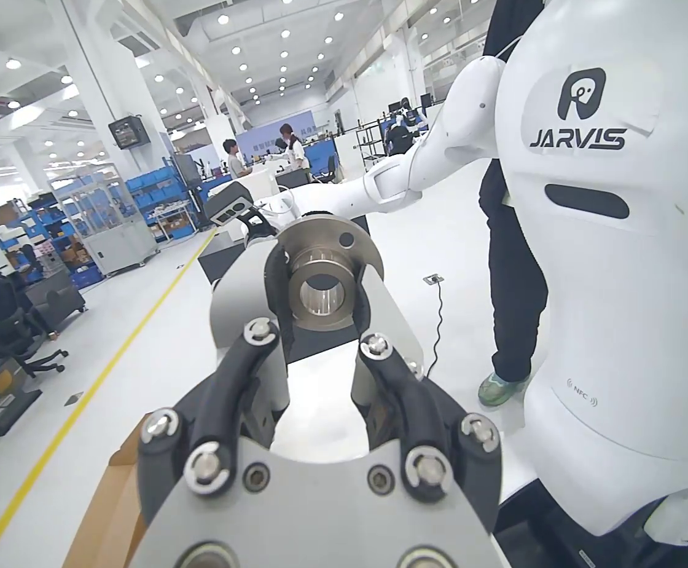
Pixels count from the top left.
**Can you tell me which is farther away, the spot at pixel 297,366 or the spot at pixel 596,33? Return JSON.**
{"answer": "spot at pixel 297,366"}

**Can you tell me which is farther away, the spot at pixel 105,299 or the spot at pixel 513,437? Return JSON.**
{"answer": "spot at pixel 105,299"}

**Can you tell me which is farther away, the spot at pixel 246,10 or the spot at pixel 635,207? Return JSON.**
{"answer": "spot at pixel 246,10"}

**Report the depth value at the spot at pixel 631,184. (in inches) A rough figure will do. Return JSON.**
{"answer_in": 7}

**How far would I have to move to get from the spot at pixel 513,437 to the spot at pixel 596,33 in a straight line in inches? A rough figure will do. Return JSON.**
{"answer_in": 36}

